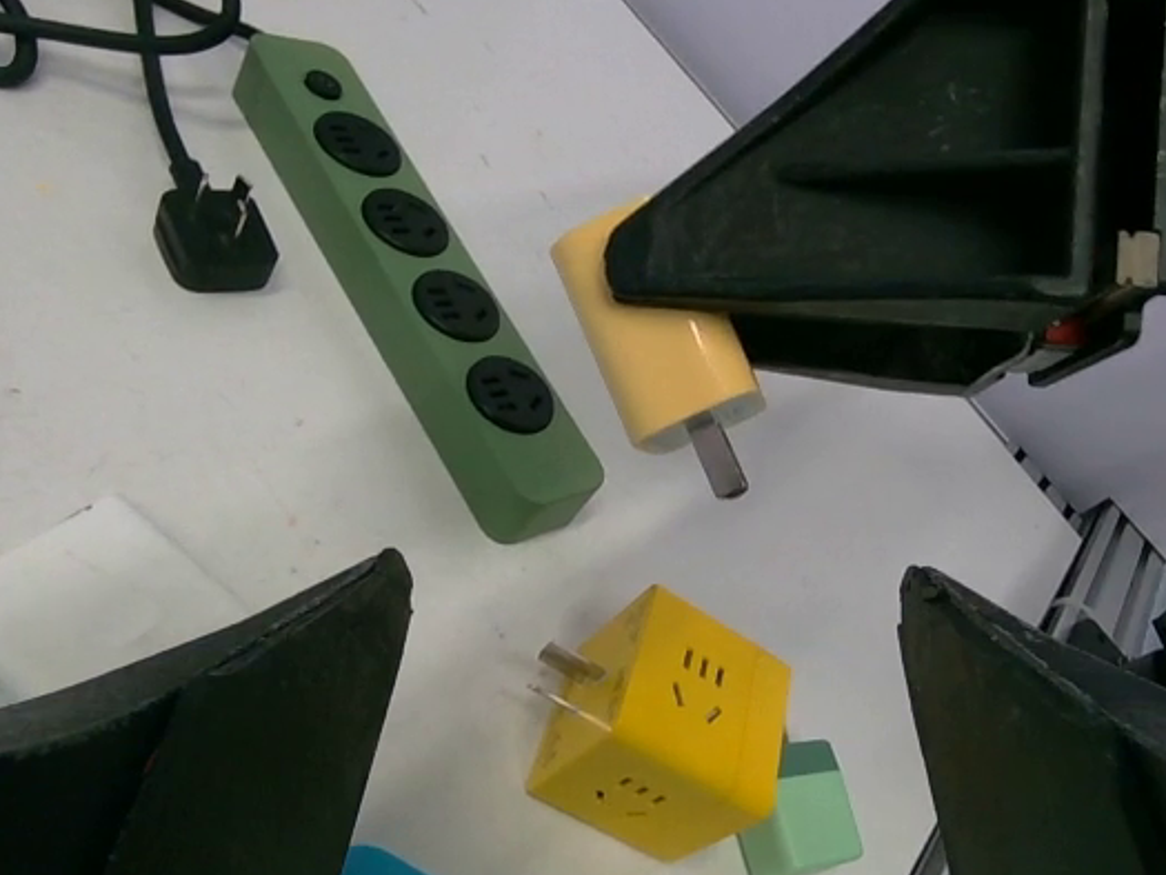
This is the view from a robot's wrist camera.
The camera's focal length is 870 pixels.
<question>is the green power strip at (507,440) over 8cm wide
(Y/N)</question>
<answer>N</answer>
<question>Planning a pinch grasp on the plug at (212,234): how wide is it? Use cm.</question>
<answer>3.7</answer>
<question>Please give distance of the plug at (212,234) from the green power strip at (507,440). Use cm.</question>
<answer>12.9</answer>
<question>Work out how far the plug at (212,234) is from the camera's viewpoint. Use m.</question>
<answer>0.311</answer>
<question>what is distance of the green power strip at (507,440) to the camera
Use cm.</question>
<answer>32.6</answer>
